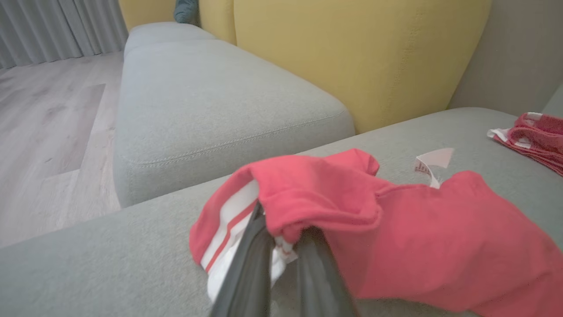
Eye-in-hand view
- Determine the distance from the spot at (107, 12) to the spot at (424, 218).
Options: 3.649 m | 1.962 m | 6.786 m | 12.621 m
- 3.649 m
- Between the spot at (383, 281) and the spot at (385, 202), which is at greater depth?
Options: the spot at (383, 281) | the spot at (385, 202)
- the spot at (385, 202)
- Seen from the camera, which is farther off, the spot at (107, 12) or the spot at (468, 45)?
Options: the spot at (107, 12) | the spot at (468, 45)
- the spot at (107, 12)
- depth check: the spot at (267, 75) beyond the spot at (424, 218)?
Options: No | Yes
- Yes
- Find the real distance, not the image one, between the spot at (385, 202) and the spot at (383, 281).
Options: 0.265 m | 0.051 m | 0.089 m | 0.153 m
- 0.051 m
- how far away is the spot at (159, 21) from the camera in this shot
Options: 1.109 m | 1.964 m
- 1.964 m
